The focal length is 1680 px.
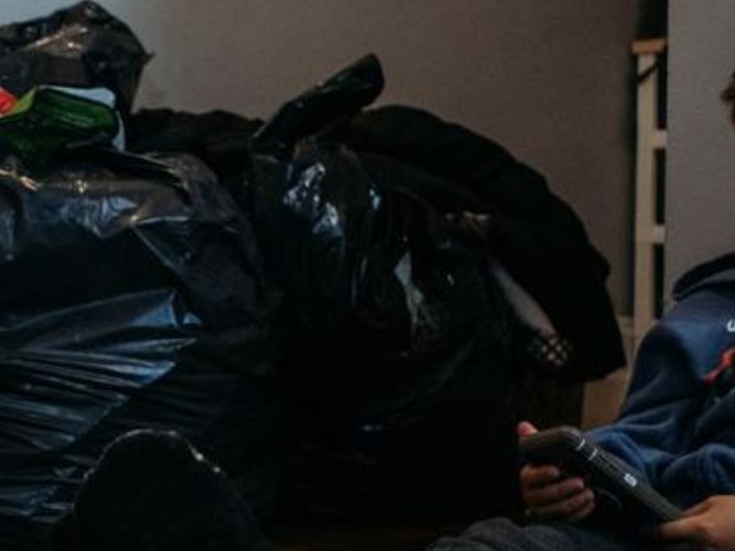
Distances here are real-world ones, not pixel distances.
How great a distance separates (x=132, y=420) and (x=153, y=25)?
3.20 ft

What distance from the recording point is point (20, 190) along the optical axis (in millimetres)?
2049

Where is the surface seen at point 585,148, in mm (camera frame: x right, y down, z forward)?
(438, -258, 3509)

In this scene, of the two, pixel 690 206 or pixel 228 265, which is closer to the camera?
pixel 690 206

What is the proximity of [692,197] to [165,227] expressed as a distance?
0.65 meters

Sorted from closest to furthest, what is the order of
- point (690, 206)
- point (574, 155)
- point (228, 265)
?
point (690, 206) < point (228, 265) < point (574, 155)

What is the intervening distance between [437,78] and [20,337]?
142cm

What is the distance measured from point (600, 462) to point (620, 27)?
2.39 metres

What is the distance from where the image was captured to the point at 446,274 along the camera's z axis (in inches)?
95.3

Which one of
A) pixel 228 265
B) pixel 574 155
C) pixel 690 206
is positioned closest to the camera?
pixel 690 206

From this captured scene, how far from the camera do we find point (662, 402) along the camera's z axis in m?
1.57

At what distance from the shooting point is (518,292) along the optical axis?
8.29 ft

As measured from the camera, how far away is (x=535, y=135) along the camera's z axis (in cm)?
341

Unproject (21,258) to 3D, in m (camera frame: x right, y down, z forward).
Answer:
(-0.42, -0.02, 2.03)

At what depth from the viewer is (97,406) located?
2.04 metres

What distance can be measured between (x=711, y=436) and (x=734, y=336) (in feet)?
0.36

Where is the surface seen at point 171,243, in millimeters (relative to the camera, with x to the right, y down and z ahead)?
(-247, -41, 2103)

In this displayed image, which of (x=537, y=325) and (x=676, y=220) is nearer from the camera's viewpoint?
(x=676, y=220)

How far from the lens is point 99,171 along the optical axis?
2144mm

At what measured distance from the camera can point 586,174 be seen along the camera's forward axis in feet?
11.5

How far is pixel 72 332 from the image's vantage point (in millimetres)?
2050

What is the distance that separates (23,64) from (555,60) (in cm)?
136
